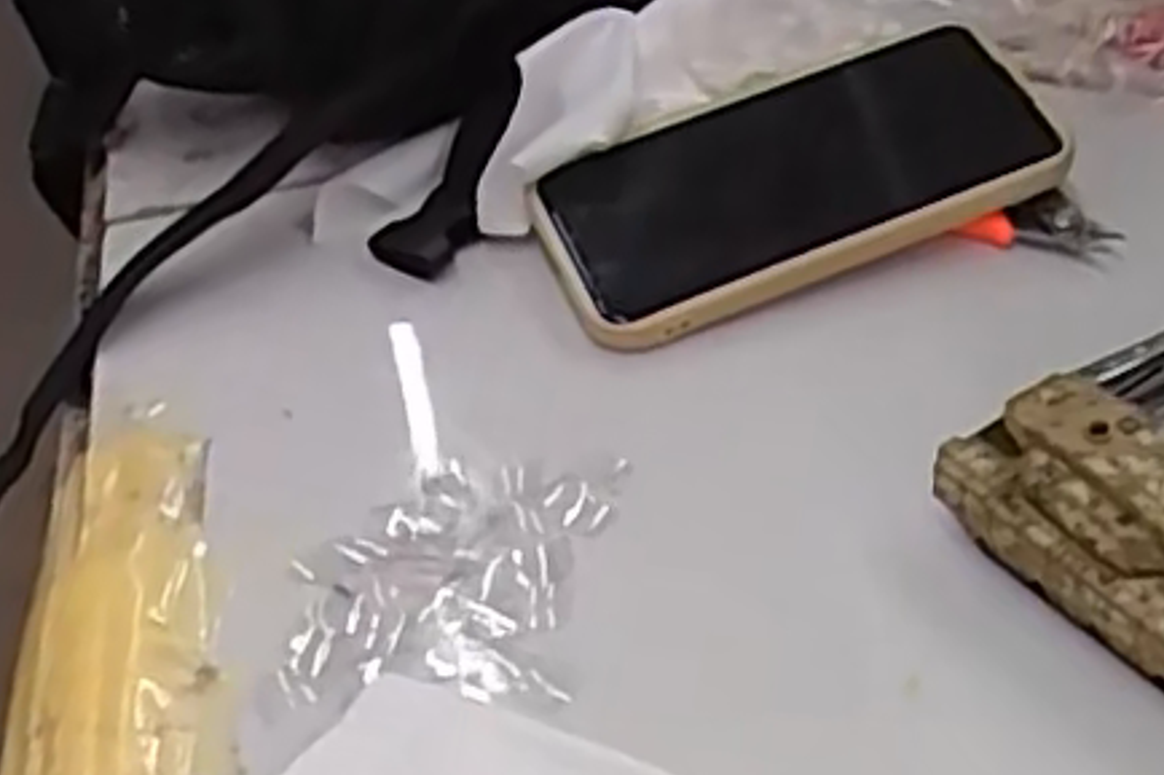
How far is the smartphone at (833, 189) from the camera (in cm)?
47.8
